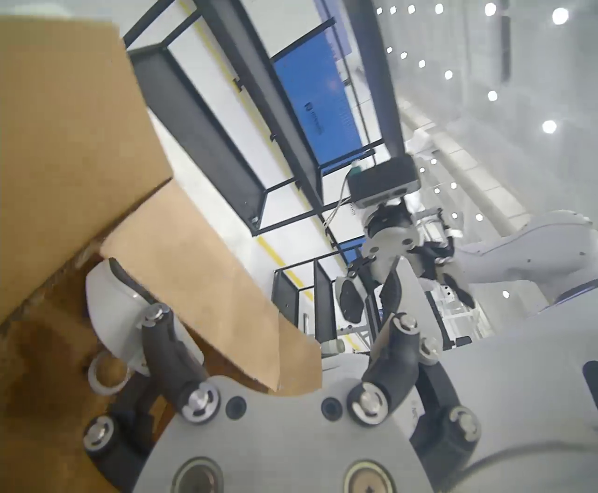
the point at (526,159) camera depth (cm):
336.7
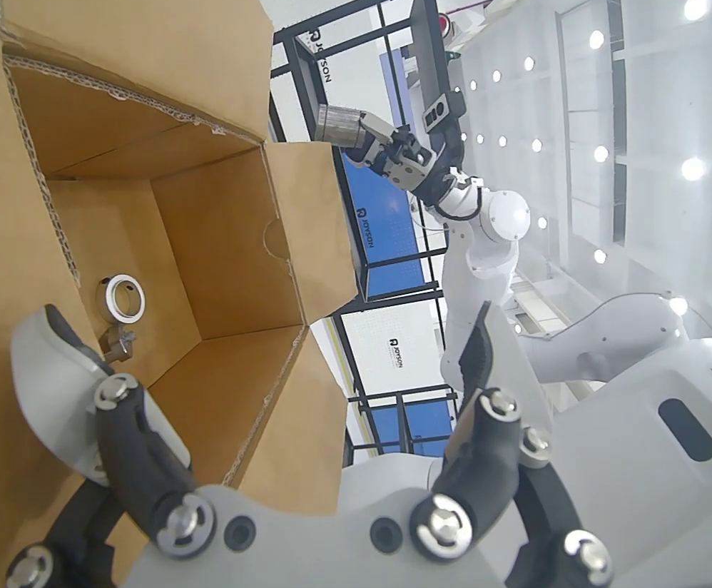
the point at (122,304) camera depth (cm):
32.0
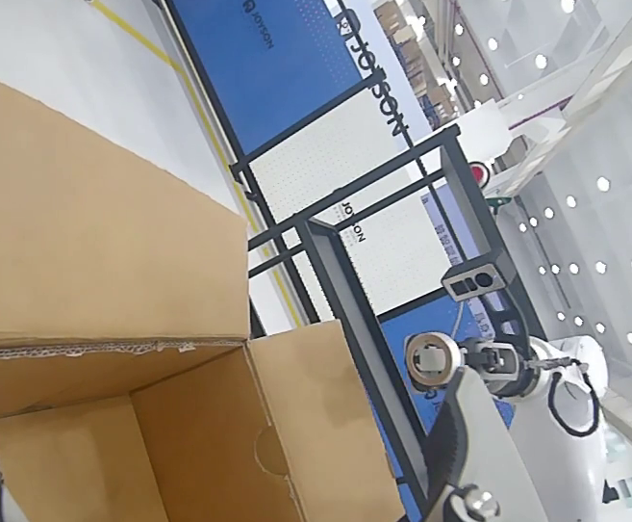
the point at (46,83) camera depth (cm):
175.8
